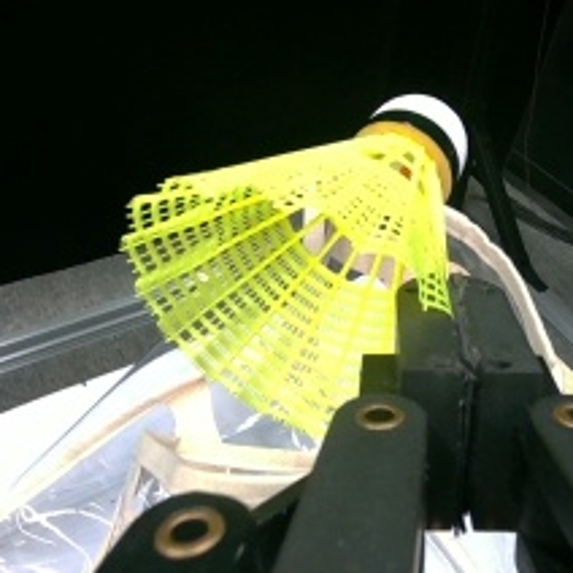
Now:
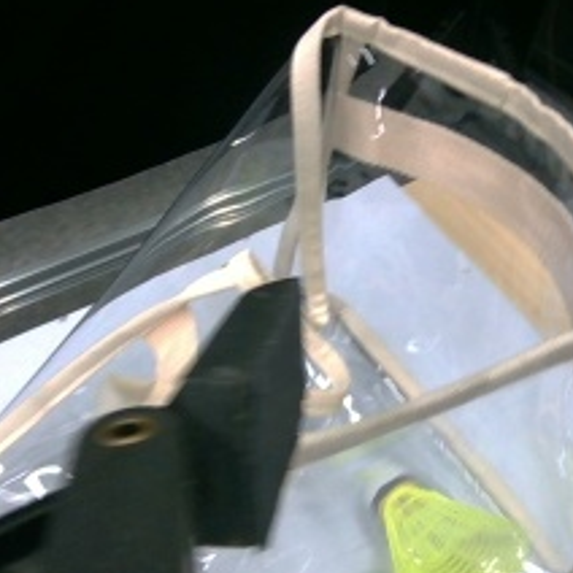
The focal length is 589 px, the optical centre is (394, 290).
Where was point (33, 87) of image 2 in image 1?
[50, 167]
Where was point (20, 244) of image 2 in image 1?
[14, 309]
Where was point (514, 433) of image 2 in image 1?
hidden
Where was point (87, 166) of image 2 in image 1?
[90, 239]
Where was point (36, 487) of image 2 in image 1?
[59, 530]
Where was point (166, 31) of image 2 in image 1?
[178, 123]
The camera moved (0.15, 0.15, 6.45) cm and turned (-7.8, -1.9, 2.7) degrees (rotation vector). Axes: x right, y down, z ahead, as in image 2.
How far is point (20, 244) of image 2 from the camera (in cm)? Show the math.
In image 1: (14, 309)
Lens distortion: small
Without the rotation = (14, 309) rotated by (7.8, 1.9, -2.7) degrees = (39, 246)
Shift in x = 39 − 20 = 19 px
Pixels from centre = 39 − 394 = -355 px
Depth = (focal length × move right − pixels from centre × move ahead) / shift = (589 × 0.15 − (-355) × 6.45) / 19 = (88.35 − (-2289.75)) / 19 = 2378.1 / 19 = 125.2 cm
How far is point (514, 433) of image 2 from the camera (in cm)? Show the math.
In image 1: hidden, so can't triangulate
Depth by eye ≈ 32.7 cm
